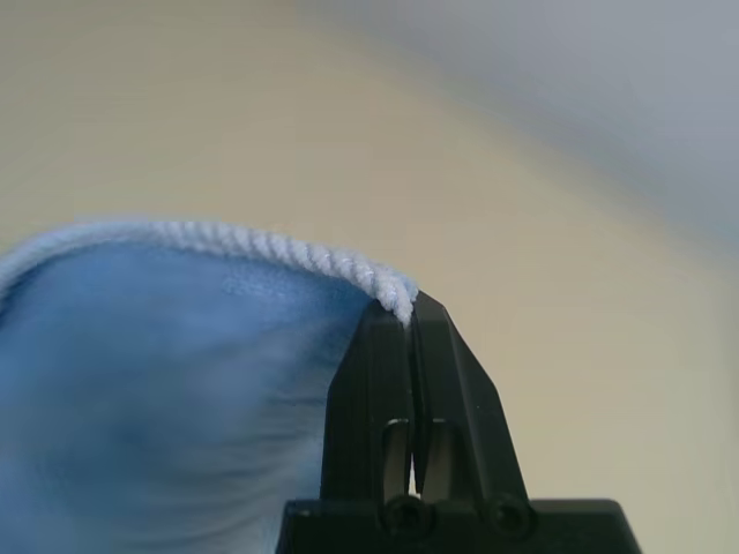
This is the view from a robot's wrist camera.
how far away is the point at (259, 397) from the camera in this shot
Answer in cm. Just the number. 13.3
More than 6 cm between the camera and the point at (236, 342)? yep
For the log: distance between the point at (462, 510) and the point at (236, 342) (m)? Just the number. 0.086
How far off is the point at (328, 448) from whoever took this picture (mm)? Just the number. 77
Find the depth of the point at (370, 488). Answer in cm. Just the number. 7.0
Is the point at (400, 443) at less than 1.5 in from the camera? nope
